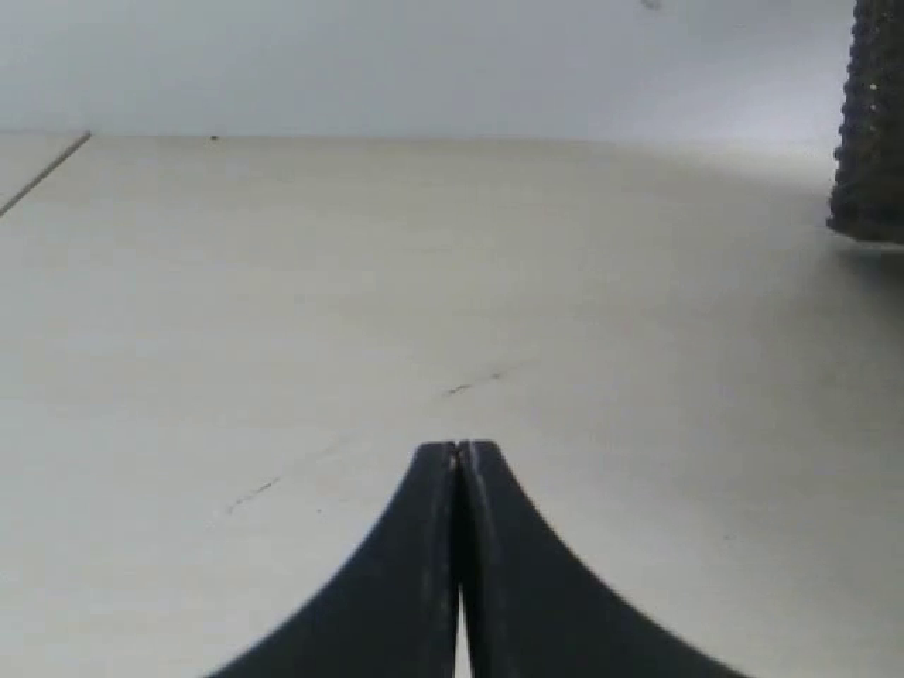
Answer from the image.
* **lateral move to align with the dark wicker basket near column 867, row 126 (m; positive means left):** -0.244
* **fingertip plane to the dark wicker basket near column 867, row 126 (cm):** 32.4
